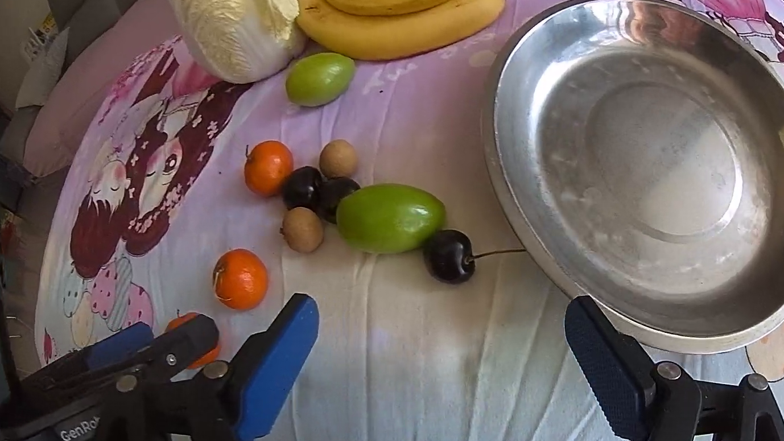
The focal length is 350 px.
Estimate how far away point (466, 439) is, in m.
0.14
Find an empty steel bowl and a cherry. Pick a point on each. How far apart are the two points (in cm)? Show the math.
Empty steel bowl: pixel (659, 163), depth ≈ 18.1 cm
Cherry: pixel (448, 255), depth ≈ 16.6 cm
Difference in the image plane ≈ 13.9 cm
Depth difference = 18.1 − 16.6 = 1.5 cm
Straight-line distance = √(difference in the image plane² + depth difference²) = √(13.9² + 1.5²) = 14.0 cm
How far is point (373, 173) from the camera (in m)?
0.21
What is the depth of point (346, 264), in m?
0.19
